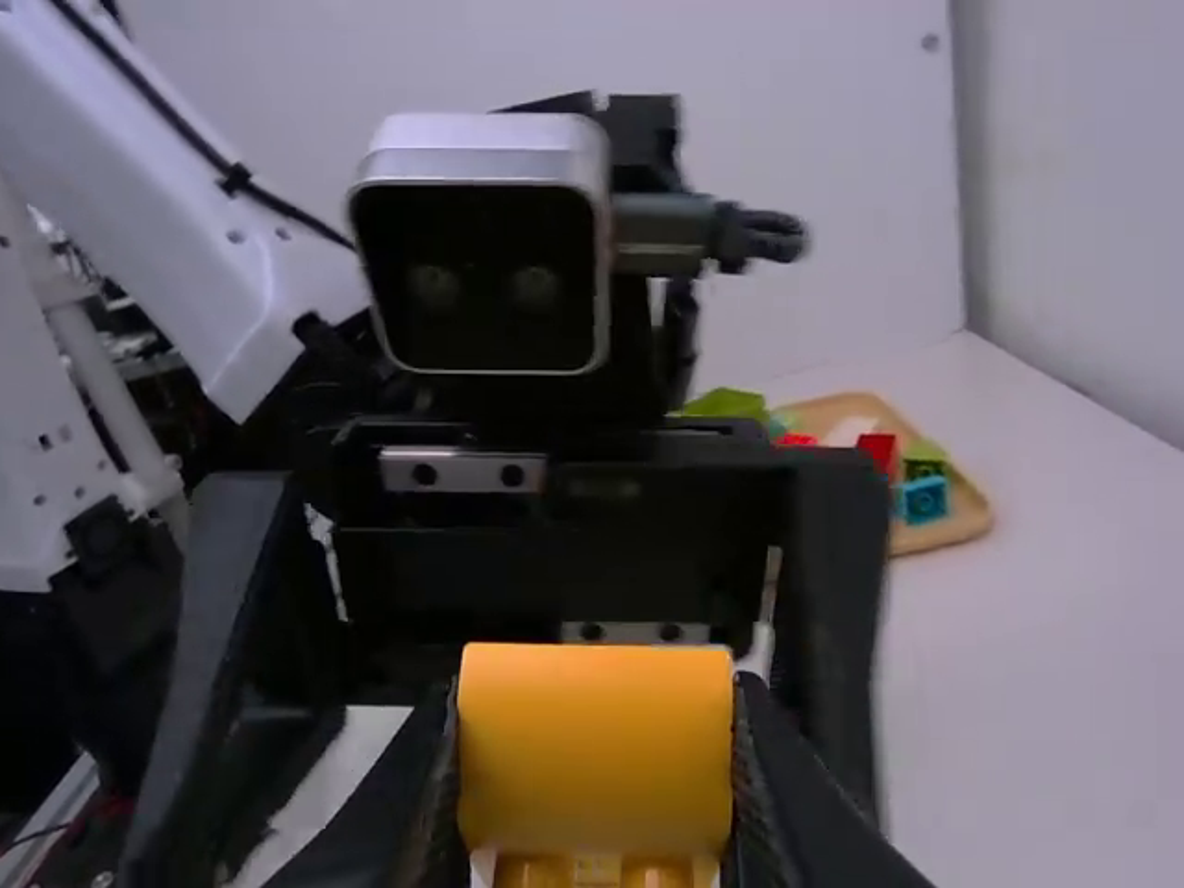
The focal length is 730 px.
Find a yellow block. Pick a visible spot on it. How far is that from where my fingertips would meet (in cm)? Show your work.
Where the fingertips would meet: at (599, 718), depth ≈ 9.5 cm
Yellow block: at (594, 748), depth ≈ 7.9 cm
Ahead = object depth - fingertip depth = 7.9 - 9.5 = -1.6 cm
Right of the fingertips ≈ -0.1 cm
Down from the fingertips ≈ -0.2 cm
Total distance = sqrt(ahead^2 + right^2 + down^2) = sqrt((-1.6)^2 + (-0.1)^2 + (-0.2)^2) = 1.6 cm
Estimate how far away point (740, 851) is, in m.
0.08
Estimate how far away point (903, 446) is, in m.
0.62
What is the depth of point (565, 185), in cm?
10.6
